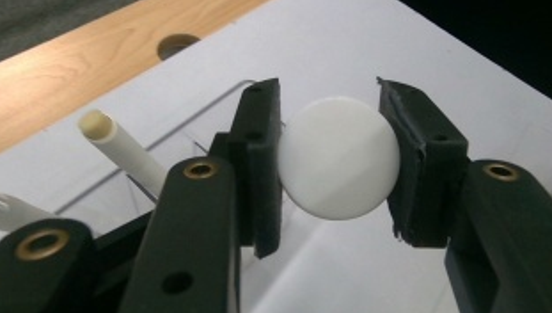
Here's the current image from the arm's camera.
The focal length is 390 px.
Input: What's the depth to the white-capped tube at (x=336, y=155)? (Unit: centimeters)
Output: 9.4
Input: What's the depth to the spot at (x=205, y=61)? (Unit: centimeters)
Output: 35.7
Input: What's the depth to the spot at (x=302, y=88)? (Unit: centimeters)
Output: 35.9
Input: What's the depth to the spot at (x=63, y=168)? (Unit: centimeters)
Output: 28.4
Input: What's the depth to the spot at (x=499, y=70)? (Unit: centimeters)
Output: 42.7
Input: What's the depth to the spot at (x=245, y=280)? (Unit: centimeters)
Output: 25.8
